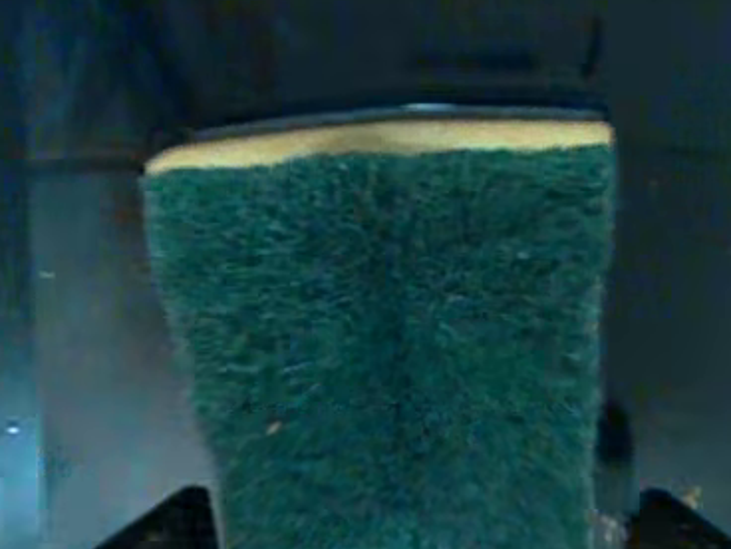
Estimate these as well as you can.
From the viewpoint of this photo, the green scrubbing sponge seen at (386, 394) is eight centimetres away.
A string stretched from the green scrubbing sponge seen at (386, 394) to the surface at (555, 540) would measure three centimetres.
Relative to the camera, the surface at (453, 412) sits at a depth of eight centimetres.
The estimated depth of the surface at (348, 428) from the camera is eight centimetres.
The 3D distance between the surface at (453, 412) and the surface at (424, 542) comes to two centimetres.
The depth of the surface at (555, 540) is eight centimetres.
